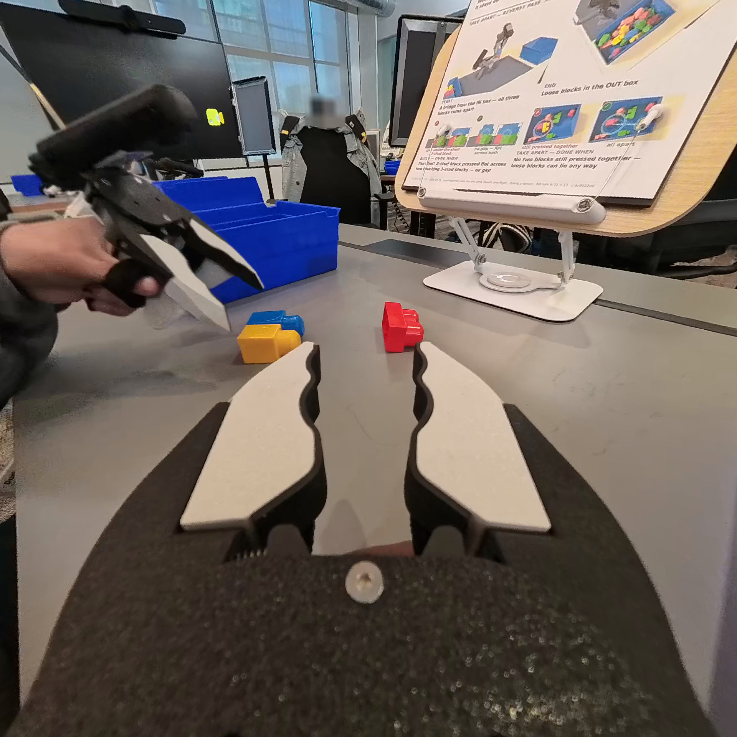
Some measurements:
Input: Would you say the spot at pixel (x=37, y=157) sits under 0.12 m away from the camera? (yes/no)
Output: no
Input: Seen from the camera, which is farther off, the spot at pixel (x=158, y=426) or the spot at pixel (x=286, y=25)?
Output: spot at pixel (x=286, y=25)
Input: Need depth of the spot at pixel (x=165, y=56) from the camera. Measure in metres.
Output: 2.90
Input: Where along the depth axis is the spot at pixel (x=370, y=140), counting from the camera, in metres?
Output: 2.43
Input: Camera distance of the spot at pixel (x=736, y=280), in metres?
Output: 2.24
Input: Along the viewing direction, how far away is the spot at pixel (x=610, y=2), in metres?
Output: 0.30
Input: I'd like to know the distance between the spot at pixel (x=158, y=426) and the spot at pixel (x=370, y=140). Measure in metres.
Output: 2.85
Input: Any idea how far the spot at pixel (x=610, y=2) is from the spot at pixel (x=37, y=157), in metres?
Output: 0.52
